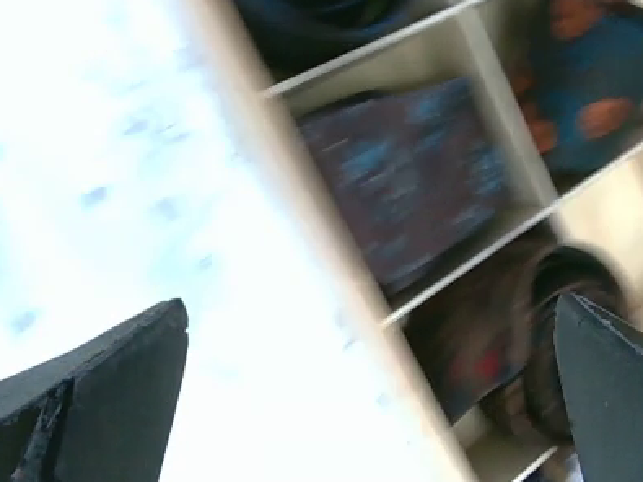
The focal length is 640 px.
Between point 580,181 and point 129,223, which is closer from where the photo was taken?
point 129,223

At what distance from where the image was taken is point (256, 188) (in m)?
0.314

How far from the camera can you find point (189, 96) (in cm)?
30.3

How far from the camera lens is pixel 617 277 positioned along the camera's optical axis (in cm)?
28.9

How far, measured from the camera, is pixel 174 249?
302 millimetres

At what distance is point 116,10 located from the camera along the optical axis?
0.960 ft

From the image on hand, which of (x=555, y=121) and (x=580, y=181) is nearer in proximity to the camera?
(x=555, y=121)

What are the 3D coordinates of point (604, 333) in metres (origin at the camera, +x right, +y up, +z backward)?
(0.053, -0.017, -0.116)

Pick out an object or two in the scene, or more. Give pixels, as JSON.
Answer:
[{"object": "dark blue-flowered tie", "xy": [409, 176]}, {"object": "brown coiled tie", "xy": [531, 333]}]

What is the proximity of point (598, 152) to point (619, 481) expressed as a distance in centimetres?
22.0

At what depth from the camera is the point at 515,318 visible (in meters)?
0.274

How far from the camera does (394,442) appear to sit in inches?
13.39

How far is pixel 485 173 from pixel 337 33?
0.096 m

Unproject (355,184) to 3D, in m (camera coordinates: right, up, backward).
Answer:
(0.014, 0.022, -0.249)

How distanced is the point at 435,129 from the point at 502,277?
0.074 m

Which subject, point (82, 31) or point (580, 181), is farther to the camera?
point (580, 181)

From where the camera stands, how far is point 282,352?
0.319m

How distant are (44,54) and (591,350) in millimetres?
257
